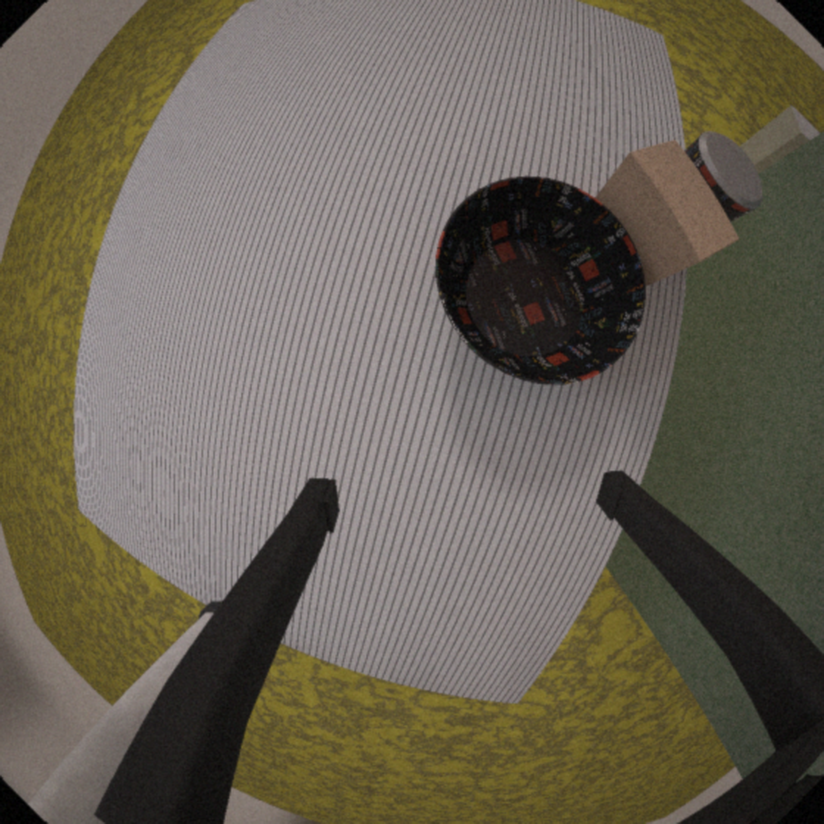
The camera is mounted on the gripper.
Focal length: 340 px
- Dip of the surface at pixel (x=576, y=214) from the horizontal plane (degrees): 77 degrees
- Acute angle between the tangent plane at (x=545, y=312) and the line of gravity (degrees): 90 degrees
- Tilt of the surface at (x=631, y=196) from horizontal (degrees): 90 degrees
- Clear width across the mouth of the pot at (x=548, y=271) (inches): 5.6 in
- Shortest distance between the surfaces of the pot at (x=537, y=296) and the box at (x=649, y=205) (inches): 0.3 in
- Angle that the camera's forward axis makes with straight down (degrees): 9 degrees
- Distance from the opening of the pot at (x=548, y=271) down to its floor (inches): 2.7 in
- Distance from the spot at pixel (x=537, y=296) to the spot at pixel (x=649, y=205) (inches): 4.8 in
